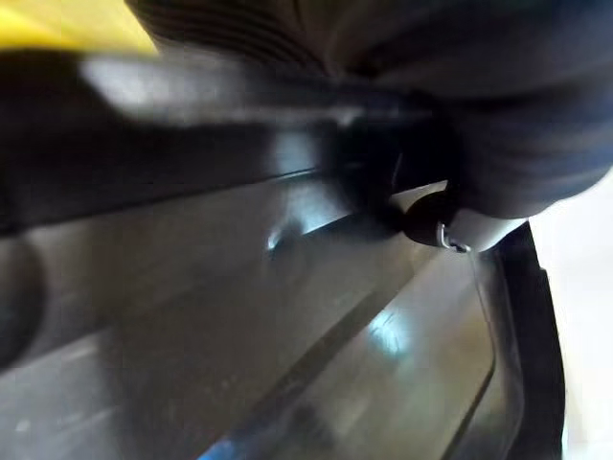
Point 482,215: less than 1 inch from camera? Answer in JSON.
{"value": false}

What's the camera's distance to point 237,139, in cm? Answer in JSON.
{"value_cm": 7.0}

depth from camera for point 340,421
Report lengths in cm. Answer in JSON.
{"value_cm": 10.2}

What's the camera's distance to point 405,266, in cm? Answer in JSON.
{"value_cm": 11.4}

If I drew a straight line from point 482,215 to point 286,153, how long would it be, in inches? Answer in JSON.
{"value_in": 2.1}

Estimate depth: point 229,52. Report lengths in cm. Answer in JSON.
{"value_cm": 7.6}

